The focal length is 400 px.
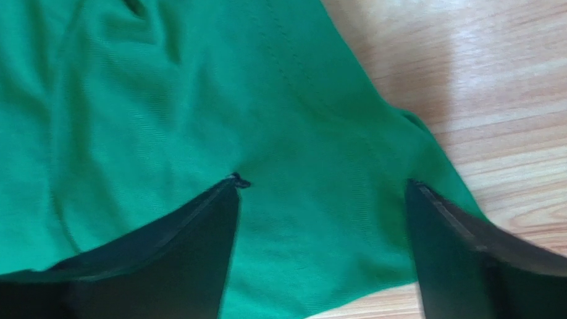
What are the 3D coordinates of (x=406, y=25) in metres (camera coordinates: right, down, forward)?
(0.042, -0.046, 0.130)

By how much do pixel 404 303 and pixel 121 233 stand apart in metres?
0.127

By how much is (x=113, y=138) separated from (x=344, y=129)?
3.64 inches

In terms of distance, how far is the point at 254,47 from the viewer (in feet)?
0.464

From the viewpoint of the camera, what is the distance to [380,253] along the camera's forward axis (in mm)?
160

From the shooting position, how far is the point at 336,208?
0.157m

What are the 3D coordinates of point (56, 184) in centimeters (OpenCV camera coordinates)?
(-9.5, 1.0, 17.7)

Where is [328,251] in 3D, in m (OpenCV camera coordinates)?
(0.019, 0.038, 0.165)

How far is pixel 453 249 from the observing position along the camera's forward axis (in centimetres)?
9.1

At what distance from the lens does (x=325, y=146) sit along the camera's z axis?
0.149 metres

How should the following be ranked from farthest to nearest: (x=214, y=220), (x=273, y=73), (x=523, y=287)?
(x=273, y=73)
(x=214, y=220)
(x=523, y=287)

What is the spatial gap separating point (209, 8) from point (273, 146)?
0.054 meters

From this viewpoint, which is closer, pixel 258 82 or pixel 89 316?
pixel 89 316

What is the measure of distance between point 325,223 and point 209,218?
59 mm

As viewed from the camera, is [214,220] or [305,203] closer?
[214,220]

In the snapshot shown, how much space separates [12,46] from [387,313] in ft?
0.608

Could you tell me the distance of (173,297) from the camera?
9.1 centimetres

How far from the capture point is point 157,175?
0.551ft

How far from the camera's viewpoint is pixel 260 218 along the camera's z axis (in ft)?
0.547

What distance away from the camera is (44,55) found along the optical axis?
156mm

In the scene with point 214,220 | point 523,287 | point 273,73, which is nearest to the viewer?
point 523,287

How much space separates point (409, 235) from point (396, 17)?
0.252 ft

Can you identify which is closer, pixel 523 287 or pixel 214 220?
pixel 523 287
